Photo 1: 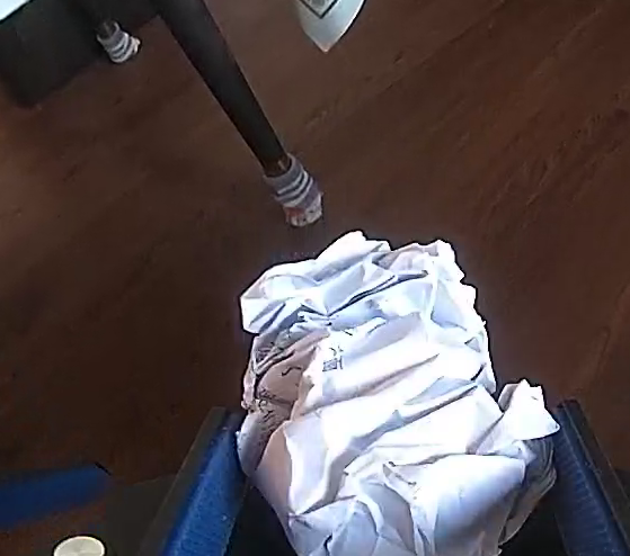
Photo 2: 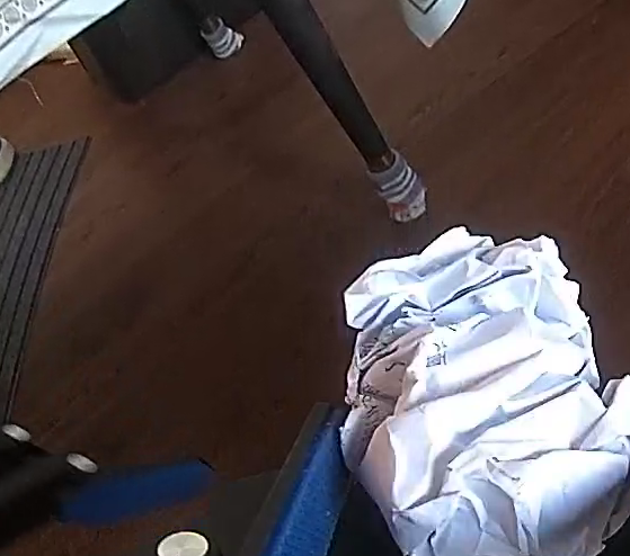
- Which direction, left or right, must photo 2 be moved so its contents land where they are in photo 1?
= left
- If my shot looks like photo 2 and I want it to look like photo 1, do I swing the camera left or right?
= right
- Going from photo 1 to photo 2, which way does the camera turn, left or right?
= left
